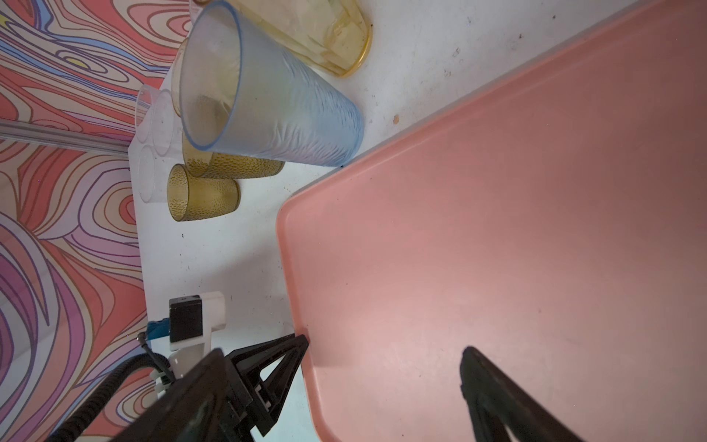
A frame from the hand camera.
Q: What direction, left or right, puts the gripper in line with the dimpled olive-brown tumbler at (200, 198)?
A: left
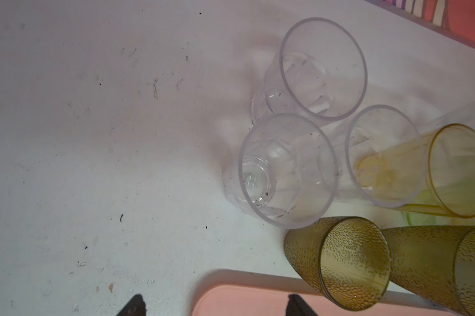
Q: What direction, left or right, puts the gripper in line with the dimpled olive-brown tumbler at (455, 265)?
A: right
